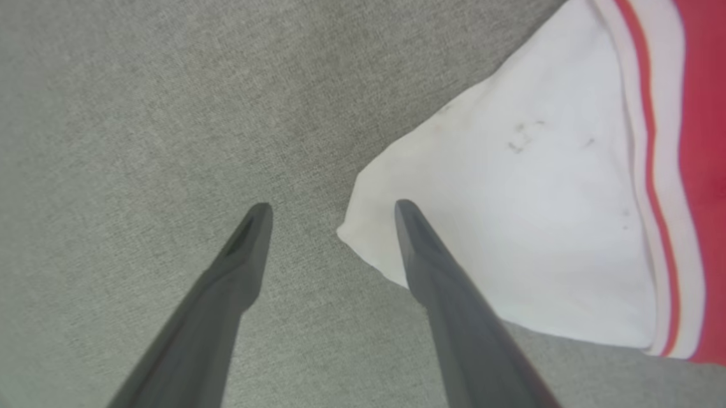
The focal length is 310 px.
Query: From the camera, how far is the surface at (454, 202)? A rough figure will do.
Result: 0.13 m
Query: Need depth of the surface at (482, 231) from the camera. A rough figure will do.
Result: 0.13 m
Query: Quick one: depth of the surface at (173, 32)? A rough figure will do.
Result: 0.13 m
